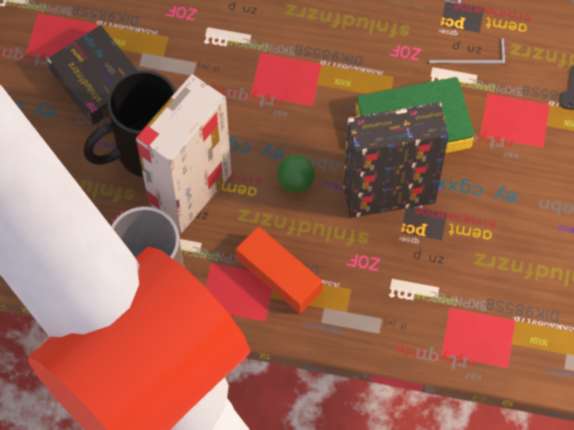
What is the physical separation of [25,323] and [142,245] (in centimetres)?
98.2

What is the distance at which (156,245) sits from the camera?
180.6cm

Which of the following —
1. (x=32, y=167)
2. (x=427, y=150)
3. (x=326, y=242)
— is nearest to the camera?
(x=32, y=167)

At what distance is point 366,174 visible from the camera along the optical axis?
5.651ft

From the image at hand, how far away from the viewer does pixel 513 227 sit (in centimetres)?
181.8

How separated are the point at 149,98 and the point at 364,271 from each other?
28.8cm

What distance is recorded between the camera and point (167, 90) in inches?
70.18

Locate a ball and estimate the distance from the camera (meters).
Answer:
[296, 173], 1.800 meters

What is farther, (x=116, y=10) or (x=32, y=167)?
(x=116, y=10)

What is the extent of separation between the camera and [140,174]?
1.83 m

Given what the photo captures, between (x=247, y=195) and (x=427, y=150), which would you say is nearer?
(x=427, y=150)

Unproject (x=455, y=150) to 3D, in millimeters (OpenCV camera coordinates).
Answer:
(178, -68, 1849)

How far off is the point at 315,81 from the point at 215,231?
0.20 metres

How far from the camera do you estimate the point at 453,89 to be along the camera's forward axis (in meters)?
1.84

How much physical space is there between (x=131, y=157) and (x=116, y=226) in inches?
4.29

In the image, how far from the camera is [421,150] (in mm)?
1695

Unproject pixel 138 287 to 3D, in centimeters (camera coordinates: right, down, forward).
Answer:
(-10.5, 5.1, 123.6)

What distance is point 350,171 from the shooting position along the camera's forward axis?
174.2 cm
